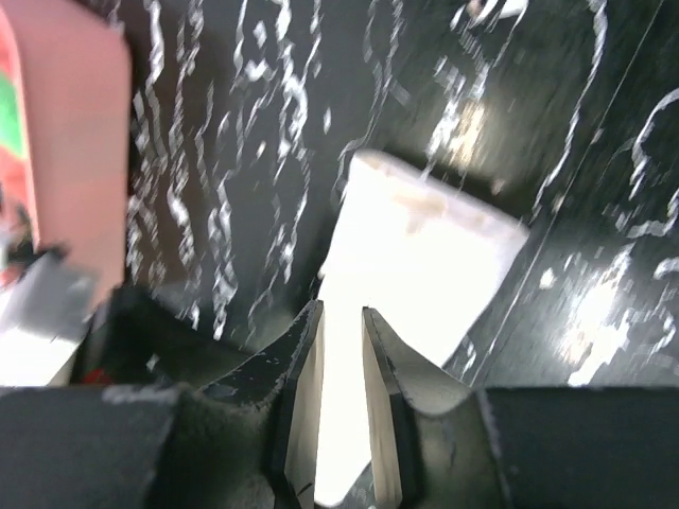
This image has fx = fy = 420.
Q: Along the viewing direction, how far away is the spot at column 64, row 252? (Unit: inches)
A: Estimated at 7.1 in.
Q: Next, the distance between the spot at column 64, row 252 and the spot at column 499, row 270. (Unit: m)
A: ~0.195 m
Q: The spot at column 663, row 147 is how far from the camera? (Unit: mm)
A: Estimated at 152 mm.
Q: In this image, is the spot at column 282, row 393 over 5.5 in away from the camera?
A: No.
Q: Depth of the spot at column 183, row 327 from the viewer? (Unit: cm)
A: Roughly 25.7 cm.
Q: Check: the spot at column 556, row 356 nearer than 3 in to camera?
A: No.
